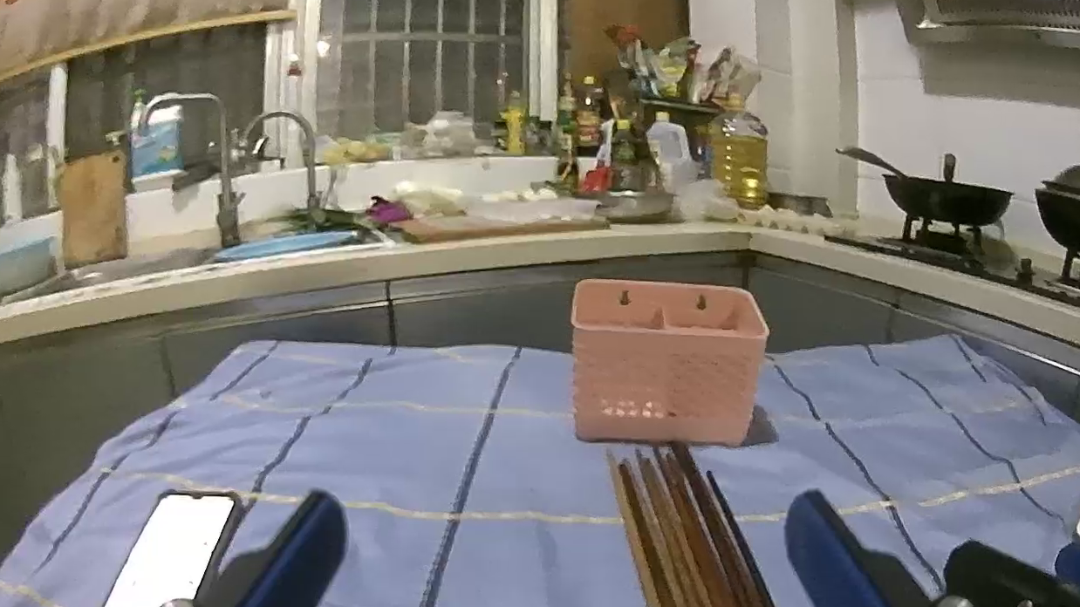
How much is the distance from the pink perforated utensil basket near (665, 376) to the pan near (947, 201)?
81.9 centimetres

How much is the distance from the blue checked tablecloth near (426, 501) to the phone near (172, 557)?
19.3 centimetres

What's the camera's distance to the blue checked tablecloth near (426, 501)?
37.0 centimetres

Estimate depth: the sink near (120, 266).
89.2 centimetres

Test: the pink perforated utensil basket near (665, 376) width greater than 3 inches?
yes

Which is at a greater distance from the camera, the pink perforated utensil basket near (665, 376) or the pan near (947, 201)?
the pan

